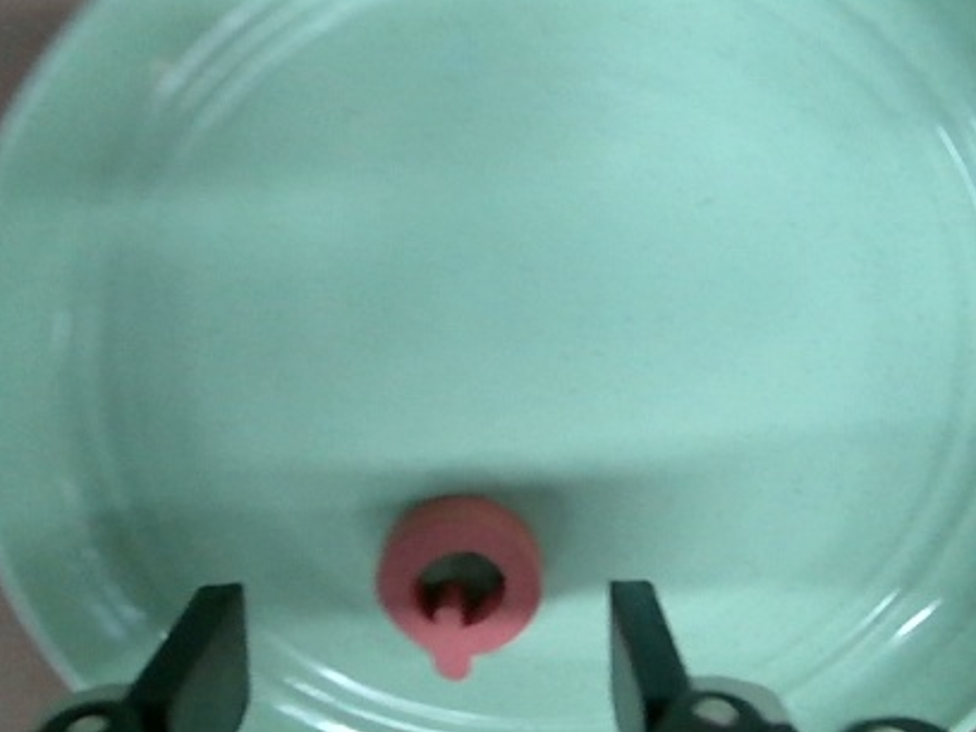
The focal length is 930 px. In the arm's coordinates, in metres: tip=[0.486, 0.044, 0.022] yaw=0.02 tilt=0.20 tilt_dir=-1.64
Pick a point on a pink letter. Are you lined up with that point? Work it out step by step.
Pink letter: pixel (462, 582)
Spot straight below the gripper: (430, 572)
Gap right in the image ≈ 0.006 m
Gap up in the image ≈ -0.005 m
Image right, in the arm's axes = (cos(yaw), sin(yaw)) = (cos(0.02), sin(0.02)) = (1.000, 0.020)
Image up, in the arm's axes = (-sin(yaw), cos(yaw)) = (-0.020, 1.000)
Move = gap right × image right + gap up × image up = 0.006 × (1.000, 0.020) + (-0.005) × (-0.020, 1.000) = (0.006, -0.005) m
New position = tip + move = (0.486, 0.044) + (0.006, -0.005) = (0.492, 0.039) m
Distance to move = √(0.006² + (-0.005)²) = 0.008 m
Lined up (within 0.02 m)? 0.008 < 0.02, so yes
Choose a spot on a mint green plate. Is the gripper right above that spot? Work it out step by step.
Mint green plate: pixel (553, 17)
Spot straight below the gripper: (430, 572)
Gap right in the image ≈ 0.023 m
Gap up in the image ≈ 0.102 m
Image right, in the arm's axes = (cos(yaw), sin(yaw)) = (cos(0.02), sin(0.02)) = (1.000, 0.020)
Image up, in the arm's axes = (-sin(yaw), cos(yaw)) = (-0.020, 1.000)
Move = gap right × image right + gap up × image up = 0.023 × (1.000, 0.020) + 0.102 × (-0.020, 1.000) = (0.021, 0.102) m
New position = tip + move = (0.486, 0.044) + (0.021, 0.102) = (0.507, 0.146) m
Distance to move = √(0.021² + 0.102²) = 0.104 m
Lined up (within 0.02 m)? 0.104 ≥ 0.02, so no
